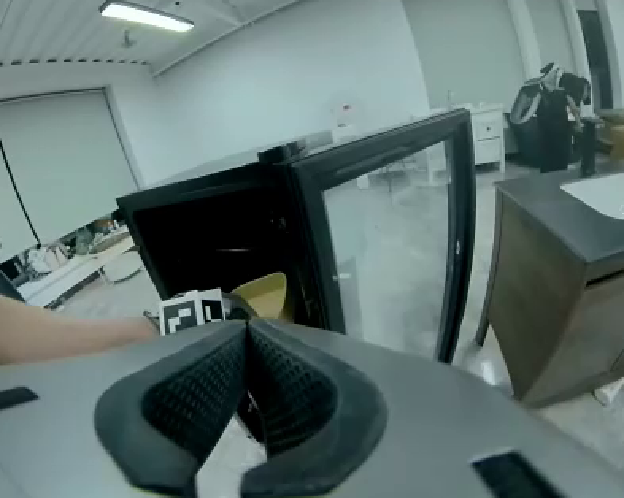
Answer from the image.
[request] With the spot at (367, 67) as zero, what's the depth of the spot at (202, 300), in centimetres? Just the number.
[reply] -242
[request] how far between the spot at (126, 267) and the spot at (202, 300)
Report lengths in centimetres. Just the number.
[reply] 297
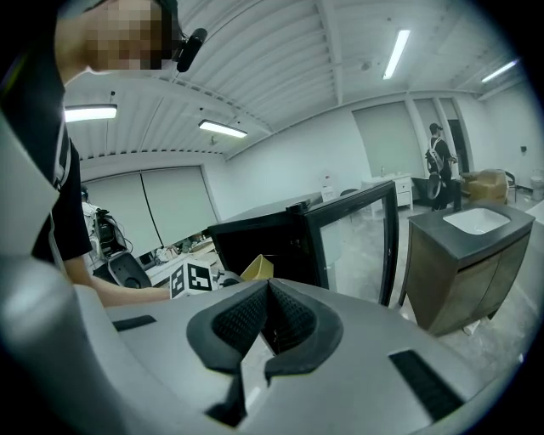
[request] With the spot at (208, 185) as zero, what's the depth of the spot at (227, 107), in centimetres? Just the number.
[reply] -186
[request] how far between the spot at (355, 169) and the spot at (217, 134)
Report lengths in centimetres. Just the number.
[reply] 368
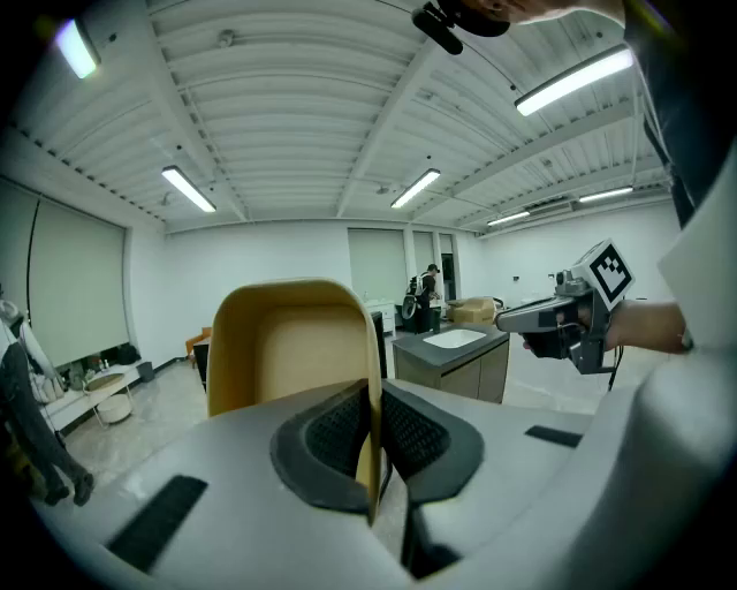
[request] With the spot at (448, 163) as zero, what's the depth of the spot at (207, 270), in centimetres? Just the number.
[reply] 52
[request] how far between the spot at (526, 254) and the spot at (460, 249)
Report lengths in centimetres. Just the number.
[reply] 203
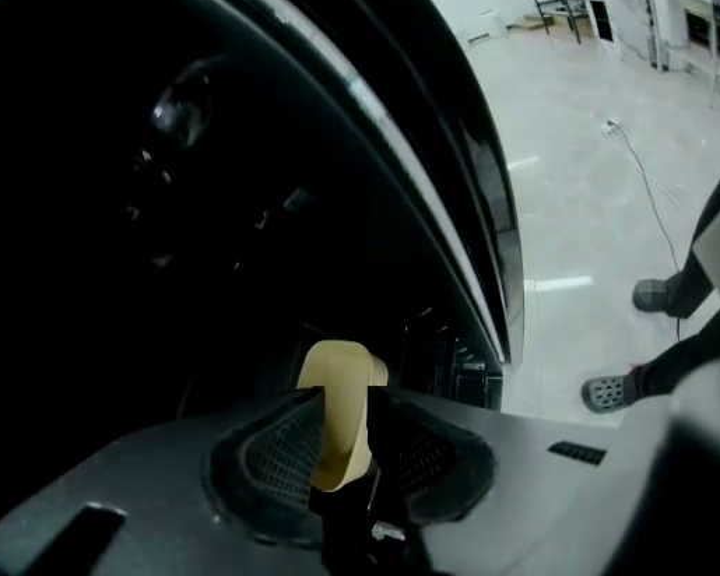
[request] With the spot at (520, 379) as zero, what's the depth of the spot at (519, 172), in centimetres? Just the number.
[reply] 28
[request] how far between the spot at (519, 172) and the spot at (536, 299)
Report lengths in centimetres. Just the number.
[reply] 79
